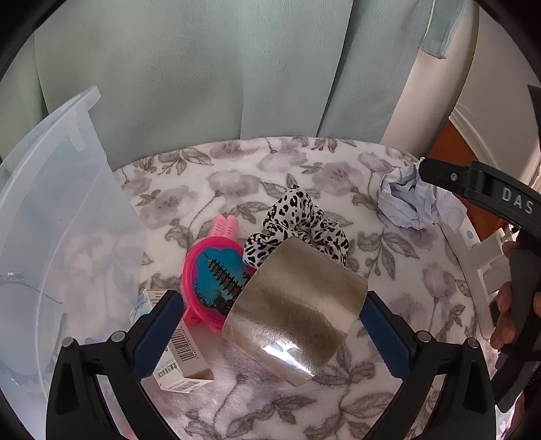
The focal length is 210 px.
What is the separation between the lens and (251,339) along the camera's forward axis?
3.65 inches

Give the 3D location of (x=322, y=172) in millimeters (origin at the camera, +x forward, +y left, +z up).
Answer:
(254, -68, 77)

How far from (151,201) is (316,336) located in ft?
0.774

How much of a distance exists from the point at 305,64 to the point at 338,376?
298 mm

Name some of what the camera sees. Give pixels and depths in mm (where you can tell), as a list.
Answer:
- small barcoded box (183, 355): 112 mm
- floral blanket (304, 176): 247 mm
- clear plastic container (61, 237)
- black-and-white scrunchie (298, 220): 156 mm
- pink compact mirror (216, 281)

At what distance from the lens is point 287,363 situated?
0.284 ft

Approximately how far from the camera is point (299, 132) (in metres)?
0.266

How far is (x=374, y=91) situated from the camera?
20.6cm

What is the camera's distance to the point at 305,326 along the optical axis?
0.287 feet

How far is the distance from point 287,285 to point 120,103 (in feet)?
0.846

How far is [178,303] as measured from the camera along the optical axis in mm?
104

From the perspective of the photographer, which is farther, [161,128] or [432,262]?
[161,128]

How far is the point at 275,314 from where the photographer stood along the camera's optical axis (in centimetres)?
9.1

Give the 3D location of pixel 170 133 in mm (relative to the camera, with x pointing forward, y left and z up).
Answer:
(233, 133, 131)

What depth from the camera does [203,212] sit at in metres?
0.218

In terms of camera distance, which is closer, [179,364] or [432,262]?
[179,364]

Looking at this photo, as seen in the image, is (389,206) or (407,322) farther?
(389,206)

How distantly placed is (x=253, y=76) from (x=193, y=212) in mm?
162
